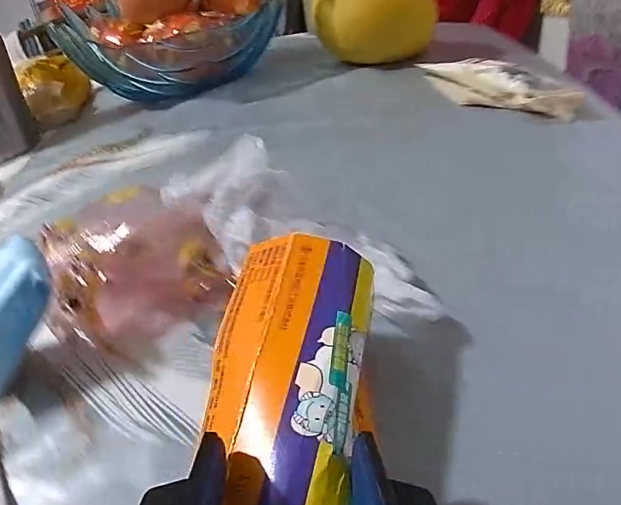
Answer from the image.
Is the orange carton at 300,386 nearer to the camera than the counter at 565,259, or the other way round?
orange carton
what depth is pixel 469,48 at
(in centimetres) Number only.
52.1
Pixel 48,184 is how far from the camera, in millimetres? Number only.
354
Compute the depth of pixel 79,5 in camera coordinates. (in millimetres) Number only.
1758
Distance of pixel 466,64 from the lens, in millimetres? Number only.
400
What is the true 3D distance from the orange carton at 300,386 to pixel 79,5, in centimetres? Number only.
220.9
